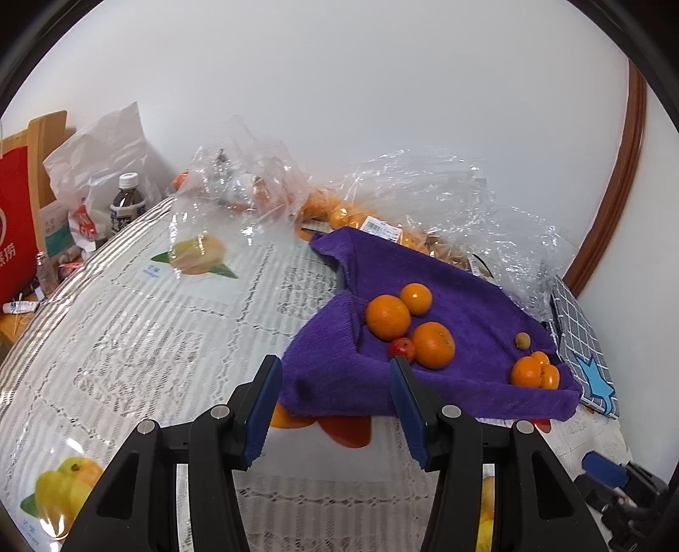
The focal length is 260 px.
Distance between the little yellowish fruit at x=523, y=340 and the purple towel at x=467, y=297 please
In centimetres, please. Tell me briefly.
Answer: ~11 cm
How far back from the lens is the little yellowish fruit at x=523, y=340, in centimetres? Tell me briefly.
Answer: The camera is 29 cm from the little yellowish fruit at x=523, y=340.
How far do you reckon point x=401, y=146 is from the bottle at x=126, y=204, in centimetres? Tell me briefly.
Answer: ~46 cm
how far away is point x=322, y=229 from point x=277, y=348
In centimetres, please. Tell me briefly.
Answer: About 24 cm.
